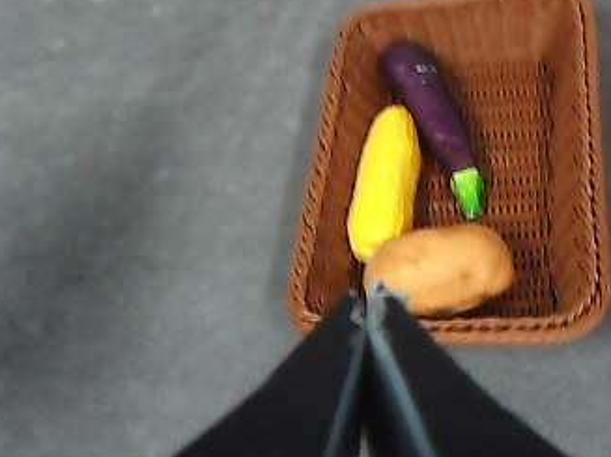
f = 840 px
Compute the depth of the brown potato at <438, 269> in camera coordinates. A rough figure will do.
About 0.50 m.
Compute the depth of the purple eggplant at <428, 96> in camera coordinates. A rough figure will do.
About 0.60 m.
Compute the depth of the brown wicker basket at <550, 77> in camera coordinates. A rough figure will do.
About 0.64 m.
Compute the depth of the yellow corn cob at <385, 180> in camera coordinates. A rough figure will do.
About 0.56 m.
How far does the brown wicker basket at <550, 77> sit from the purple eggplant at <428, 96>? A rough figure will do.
Somewhere around 0.10 m.
